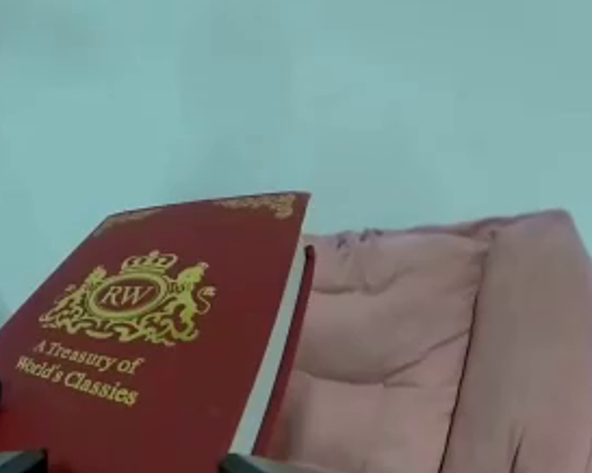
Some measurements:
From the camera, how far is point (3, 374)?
Maybe 0.108m.
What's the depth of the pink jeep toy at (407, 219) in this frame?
I'd need a view that shows the pink jeep toy, and this one doesn't.
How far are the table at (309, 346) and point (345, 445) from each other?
The camera can't see the table from here.
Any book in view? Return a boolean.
True
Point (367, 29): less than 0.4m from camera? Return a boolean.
False
